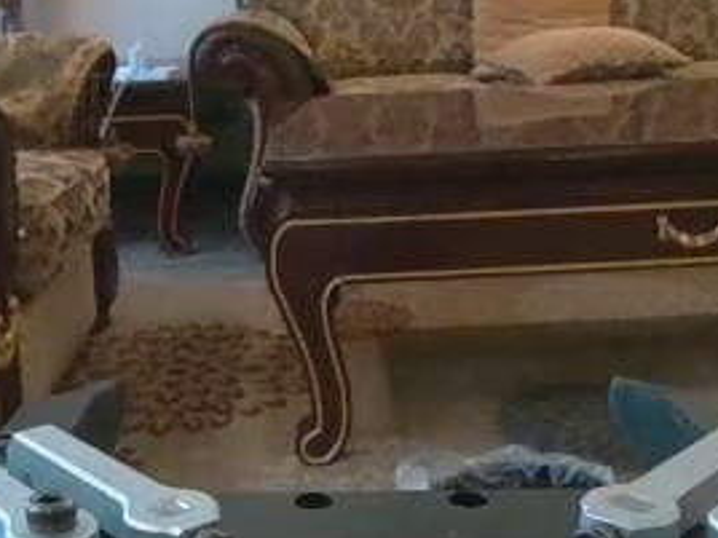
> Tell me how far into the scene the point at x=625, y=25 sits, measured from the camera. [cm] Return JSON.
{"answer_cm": 341}
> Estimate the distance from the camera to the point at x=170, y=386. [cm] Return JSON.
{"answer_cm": 211}
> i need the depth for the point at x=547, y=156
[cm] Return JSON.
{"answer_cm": 162}
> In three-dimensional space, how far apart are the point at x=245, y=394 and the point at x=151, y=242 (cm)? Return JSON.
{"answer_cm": 127}
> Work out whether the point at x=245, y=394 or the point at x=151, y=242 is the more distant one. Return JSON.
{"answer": "point at x=151, y=242"}
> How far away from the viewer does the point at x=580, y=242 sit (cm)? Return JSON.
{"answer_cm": 170}
